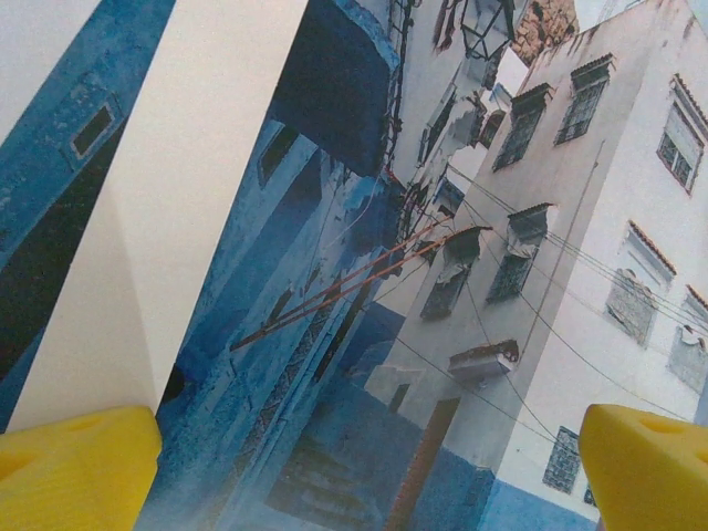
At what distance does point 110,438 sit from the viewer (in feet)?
0.26

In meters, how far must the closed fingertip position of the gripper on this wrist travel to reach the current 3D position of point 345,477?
0.03

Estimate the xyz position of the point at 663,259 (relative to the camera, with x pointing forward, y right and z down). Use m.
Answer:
(0.170, 0.120, -0.003)

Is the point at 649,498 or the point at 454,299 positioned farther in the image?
the point at 454,299

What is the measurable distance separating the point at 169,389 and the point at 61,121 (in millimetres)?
59

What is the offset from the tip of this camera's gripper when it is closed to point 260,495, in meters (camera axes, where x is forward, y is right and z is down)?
(0.012, -0.025, 0.021)

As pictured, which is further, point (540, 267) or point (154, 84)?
point (540, 267)

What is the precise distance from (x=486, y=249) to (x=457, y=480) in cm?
7.0

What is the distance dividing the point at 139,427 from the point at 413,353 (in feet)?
0.23

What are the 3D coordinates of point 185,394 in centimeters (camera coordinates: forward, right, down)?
(9.6, -3.9, 2.8)

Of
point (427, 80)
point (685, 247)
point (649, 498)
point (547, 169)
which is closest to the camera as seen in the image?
point (649, 498)

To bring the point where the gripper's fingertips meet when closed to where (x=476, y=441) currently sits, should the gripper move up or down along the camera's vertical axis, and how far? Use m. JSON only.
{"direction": "down", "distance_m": 0.019}

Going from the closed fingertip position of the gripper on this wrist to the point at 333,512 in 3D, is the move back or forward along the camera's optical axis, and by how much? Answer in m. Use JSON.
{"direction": "forward", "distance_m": 0.020}

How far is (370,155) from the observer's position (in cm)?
11.2

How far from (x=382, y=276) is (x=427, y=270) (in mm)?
15

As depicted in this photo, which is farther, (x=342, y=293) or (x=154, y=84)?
(x=342, y=293)

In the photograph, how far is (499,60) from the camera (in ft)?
0.42

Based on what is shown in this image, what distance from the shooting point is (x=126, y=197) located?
0.286 ft

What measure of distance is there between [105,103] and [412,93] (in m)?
0.07

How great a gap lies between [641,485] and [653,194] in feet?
0.42

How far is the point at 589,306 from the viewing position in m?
0.15

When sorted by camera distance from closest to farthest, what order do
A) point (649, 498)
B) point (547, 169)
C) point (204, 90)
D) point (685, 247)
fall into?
1. point (649, 498)
2. point (204, 90)
3. point (547, 169)
4. point (685, 247)

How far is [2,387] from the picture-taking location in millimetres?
81

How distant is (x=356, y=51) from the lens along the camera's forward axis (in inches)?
4.29

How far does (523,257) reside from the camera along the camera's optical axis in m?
0.14

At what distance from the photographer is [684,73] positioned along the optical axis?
0.17 m

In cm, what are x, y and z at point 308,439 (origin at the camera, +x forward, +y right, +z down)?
(10.9, -1.3, 4.4)
